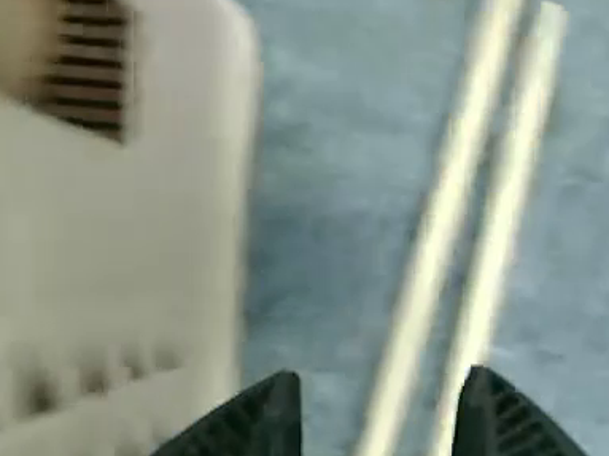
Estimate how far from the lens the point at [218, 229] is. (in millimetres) Roughly 163 millimetres.
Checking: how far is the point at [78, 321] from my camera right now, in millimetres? I'd say 107 millimetres.
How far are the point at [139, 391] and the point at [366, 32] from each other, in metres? Around 0.098 metres.
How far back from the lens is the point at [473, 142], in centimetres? Looks like 16.3 centimetres.
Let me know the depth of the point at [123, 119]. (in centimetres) It's about 12.2 centimetres away.
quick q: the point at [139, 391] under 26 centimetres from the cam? Yep.
